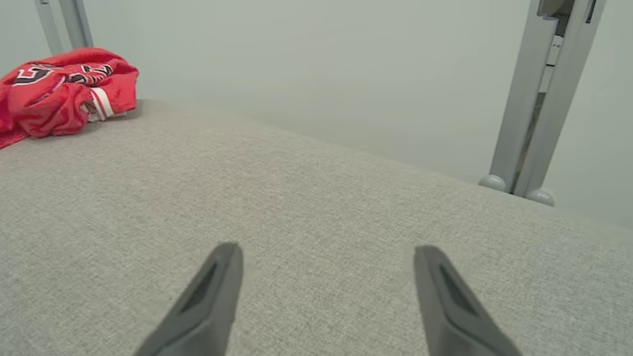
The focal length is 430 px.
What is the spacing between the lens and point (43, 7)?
95.8cm

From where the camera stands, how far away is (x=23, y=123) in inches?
18.05

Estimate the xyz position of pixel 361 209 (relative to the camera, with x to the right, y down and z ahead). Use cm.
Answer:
(3.5, 2.5, 33.1)

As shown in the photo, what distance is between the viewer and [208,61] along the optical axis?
904 mm

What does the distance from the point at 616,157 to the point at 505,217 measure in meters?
0.342

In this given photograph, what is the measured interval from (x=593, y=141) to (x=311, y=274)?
19.47 inches

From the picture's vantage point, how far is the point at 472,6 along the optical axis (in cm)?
59.7

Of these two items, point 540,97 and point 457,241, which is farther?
point 540,97

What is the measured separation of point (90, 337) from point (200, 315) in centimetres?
18.3

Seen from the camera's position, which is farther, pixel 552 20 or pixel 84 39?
pixel 84 39

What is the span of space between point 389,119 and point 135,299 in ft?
1.828

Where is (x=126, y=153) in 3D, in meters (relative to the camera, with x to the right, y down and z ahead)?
(-0.185, -0.023, 0.423)

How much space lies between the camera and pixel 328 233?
301mm

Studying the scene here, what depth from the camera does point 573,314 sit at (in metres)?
0.236

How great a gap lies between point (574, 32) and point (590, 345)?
458 millimetres

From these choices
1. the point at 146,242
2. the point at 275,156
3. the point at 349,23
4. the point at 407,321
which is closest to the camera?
the point at 407,321

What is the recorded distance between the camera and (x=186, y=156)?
415mm

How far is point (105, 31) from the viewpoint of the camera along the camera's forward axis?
41.39 inches

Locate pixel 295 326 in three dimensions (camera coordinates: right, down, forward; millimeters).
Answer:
(-11, 80, 227)

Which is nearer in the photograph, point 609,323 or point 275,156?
point 609,323

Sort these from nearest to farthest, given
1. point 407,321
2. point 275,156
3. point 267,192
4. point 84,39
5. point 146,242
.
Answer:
point 407,321, point 146,242, point 267,192, point 275,156, point 84,39

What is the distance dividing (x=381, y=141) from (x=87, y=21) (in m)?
0.807

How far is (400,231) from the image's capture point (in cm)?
30.5
